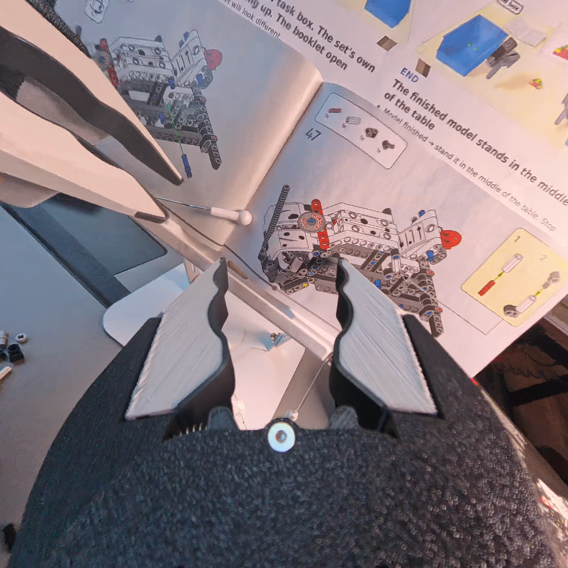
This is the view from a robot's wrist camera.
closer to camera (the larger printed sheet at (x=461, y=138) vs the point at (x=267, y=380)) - The larger printed sheet at (x=461, y=138).
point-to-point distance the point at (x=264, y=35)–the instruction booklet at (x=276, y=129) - 1.9 inches.
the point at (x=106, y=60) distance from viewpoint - 6.4 inches.
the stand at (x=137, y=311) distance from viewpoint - 11.3 inches.
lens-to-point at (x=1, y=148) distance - 3.2 inches.
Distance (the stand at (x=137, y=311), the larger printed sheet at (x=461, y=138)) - 13.2 inches.
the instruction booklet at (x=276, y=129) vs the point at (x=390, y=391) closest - The point at (x=390, y=391).
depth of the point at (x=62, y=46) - 4.2 inches.
